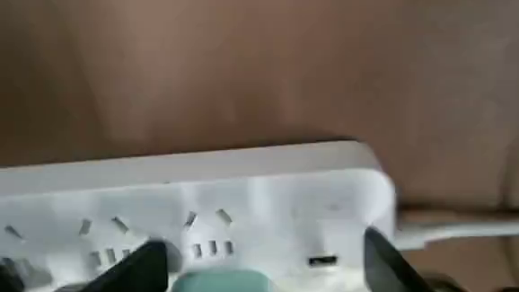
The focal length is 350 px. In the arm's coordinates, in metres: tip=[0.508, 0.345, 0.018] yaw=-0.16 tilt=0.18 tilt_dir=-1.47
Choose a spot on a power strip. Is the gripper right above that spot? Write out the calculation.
Power strip: pixel (282, 210)
Spot straight below the gripper: (269, 230)
Error right in the image ~ 0.006 m
Error up in the image ~ 0.020 m
Image right, in the arm's axes = (cos(yaw), sin(yaw)) = (cos(-0.16), sin(-0.16)) = (0.987, -0.159)
Image up, in the arm's axes = (-sin(yaw), cos(yaw)) = (0.159, 0.987)
Move = error right * image right + error up * image up = 0.006 * (0.987, -0.159) + 0.020 * (0.159, 0.987) = (0.009, 0.019) m
Goal = tip + move = (0.508, 0.345) + (0.009, 0.019) = (0.517, 0.364) m
Length of the move = sqrt(0.009**2 + 0.019**2) = 0.021 m
Lined up (within 0.02 m)? 0.021 >= 0.02, so no
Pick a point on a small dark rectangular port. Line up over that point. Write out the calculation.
Small dark rectangular port: pixel (326, 260)
Spot straight below the gripper: (269, 230)
Error right in the image ~ 0.023 m
Error up in the image ~ -0.004 m
Image right, in the arm's axes = (cos(yaw), sin(yaw)) = (cos(-0.16), sin(-0.16)) = (0.987, -0.159)
Image up, in the arm's axes = (-sin(yaw), cos(yaw)) = (0.159, 0.987)
Move = error right * image right + error up * image up = 0.023 * (0.987, -0.159) + (-0.004) * (0.159, 0.987) = (0.022, -0.008) m
Goal = tip + move = (0.508, 0.345) + (0.022, -0.008) = (0.530, 0.337) m
Length of the move = sqrt(0.022**2 + (-0.008)**2) = 0.023 m
Lined up to begin with (within 0.02 m)? 0.023 >= 0.02, so no
